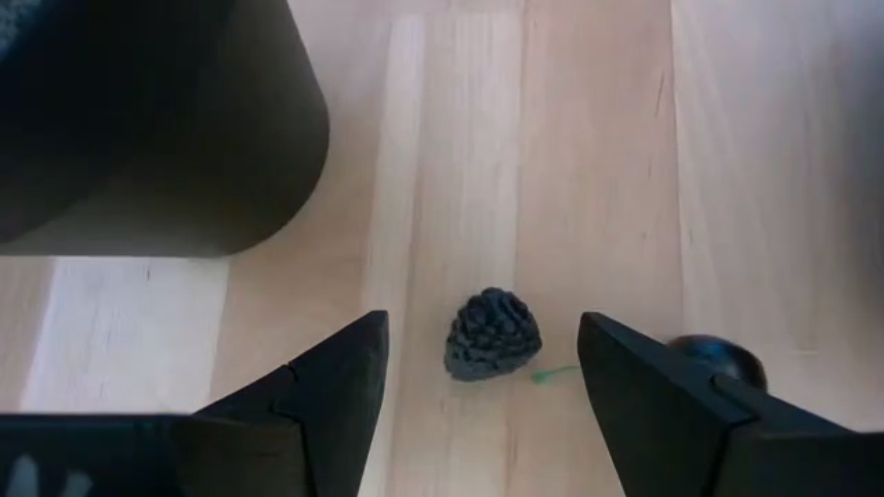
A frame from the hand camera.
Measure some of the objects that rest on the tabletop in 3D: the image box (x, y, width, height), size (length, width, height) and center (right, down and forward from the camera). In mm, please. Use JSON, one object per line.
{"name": "dark pine cone", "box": [445, 287, 98, 94], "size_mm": [26, 21, 17], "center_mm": [12, 25, 122]}

